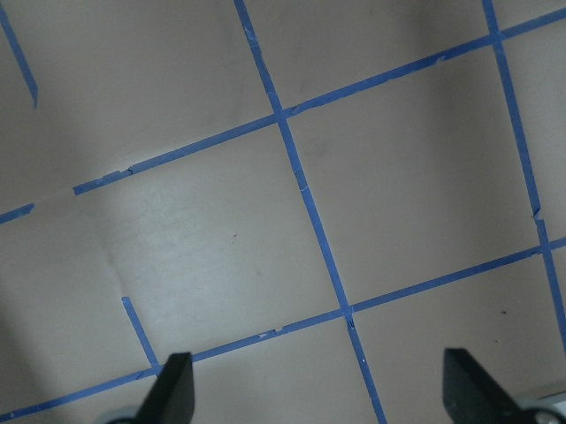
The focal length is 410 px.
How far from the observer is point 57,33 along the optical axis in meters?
0.439

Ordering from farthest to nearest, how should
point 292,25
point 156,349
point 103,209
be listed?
point 156,349
point 103,209
point 292,25

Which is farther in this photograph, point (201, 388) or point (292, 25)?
point (201, 388)

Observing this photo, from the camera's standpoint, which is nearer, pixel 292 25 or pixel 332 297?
pixel 292 25

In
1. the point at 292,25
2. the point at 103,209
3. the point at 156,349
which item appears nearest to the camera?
the point at 292,25

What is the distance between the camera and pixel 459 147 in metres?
0.452

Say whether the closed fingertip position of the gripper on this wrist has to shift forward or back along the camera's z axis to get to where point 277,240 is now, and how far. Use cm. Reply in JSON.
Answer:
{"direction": "forward", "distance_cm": 31.9}

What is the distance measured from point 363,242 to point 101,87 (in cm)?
33.9

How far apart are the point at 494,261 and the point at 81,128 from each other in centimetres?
49.4

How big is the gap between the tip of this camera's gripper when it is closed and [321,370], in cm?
37.9

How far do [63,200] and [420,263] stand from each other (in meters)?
0.421

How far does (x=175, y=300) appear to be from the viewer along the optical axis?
497 millimetres

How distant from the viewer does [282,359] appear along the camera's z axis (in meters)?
0.509

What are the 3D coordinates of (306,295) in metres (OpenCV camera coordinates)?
(0.026, 0.100, 0.491)

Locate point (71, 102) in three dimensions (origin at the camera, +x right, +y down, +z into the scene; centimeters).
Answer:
(-23.6, -12.2, 45.3)

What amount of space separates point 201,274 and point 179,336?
0.283ft

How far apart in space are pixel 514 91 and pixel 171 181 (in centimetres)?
38.7

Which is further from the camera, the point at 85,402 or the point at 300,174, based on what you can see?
the point at 85,402

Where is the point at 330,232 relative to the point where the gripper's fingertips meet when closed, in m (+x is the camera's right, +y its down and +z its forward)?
(0.041, -0.034, 0.315)

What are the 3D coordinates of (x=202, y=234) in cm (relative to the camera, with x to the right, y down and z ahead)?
(-9.6, 2.6, 48.0)

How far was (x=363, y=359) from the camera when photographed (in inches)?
19.94

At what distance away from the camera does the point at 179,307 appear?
0.498 metres

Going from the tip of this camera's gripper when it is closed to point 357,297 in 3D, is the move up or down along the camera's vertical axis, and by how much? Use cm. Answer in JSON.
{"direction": "down", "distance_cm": 4.4}

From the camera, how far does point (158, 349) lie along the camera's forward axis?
51.0 centimetres

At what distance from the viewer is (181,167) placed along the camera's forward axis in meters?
0.465

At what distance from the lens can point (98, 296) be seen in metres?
0.498

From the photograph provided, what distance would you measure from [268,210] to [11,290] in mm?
330
